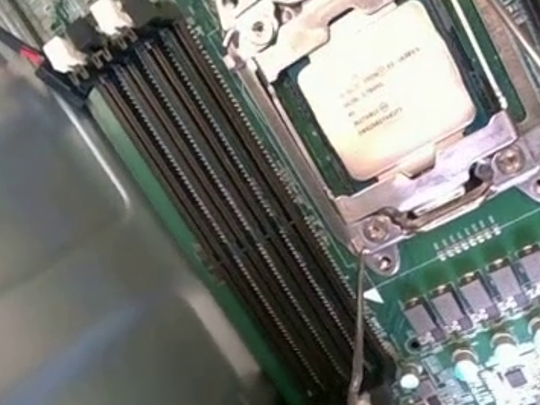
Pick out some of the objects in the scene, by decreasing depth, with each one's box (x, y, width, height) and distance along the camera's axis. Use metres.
1. cylindrical capacitor: [399, 362, 22, 29]; 0.211 m
2. cylindrical capacitor: [453, 349, 26, 33]; 0.204 m
3. black expansion slot: [91, 18, 300, 385]; 0.193 m

